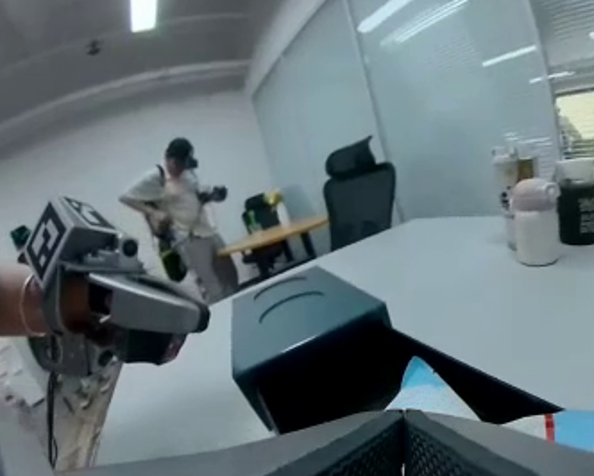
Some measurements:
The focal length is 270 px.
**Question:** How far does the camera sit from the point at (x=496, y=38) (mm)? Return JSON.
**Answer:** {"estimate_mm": 833}

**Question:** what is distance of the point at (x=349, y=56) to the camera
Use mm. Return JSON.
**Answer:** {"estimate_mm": 1730}

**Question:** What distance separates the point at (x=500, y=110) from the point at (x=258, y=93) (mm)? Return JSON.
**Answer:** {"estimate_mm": 3007}

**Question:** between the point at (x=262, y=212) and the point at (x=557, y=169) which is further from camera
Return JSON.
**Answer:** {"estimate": "point at (x=262, y=212)"}

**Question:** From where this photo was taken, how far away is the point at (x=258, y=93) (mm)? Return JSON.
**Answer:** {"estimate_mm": 3347}

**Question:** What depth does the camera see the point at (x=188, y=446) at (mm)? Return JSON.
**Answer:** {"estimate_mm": 235}

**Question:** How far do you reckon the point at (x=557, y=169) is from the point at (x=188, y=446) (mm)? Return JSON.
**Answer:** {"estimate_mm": 638}

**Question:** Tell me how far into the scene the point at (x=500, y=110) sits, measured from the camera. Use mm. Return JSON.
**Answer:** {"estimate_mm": 923}

